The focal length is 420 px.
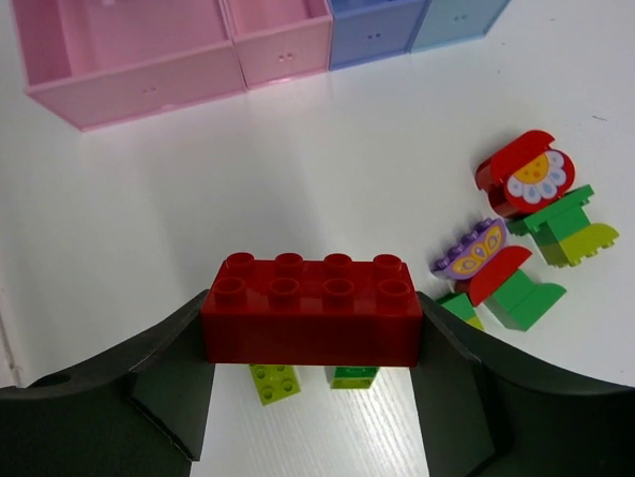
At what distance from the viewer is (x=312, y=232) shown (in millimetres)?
356

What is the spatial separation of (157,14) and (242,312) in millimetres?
360

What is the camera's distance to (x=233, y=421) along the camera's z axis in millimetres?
335

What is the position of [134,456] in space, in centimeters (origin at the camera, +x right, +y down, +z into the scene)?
(-3.4, 4.0, 7.6)

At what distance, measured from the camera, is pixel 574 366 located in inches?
13.67

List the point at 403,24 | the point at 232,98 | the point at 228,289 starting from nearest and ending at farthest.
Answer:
the point at 228,289 → the point at 403,24 → the point at 232,98

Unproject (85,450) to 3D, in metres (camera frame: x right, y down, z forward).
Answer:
(-0.034, 0.031, 0.060)

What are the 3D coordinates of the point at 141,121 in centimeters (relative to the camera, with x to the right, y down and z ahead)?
(-15.3, -10.1, 36.5)

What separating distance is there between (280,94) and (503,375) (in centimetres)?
33.9

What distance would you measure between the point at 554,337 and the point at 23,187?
46.7 centimetres

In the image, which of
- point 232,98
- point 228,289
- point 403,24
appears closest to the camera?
point 228,289

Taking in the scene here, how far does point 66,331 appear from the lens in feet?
1.12

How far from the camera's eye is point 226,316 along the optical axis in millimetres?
118

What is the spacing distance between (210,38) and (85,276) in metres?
0.23

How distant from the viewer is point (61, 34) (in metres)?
0.37

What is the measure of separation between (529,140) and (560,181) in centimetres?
4.1

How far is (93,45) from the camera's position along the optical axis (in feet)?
1.22

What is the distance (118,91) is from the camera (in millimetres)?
318

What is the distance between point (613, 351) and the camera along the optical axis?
13.76 inches

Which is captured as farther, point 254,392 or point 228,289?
point 254,392

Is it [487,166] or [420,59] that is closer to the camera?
[487,166]

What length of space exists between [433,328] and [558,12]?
413 millimetres

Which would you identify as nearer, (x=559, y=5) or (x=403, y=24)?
(x=403, y=24)
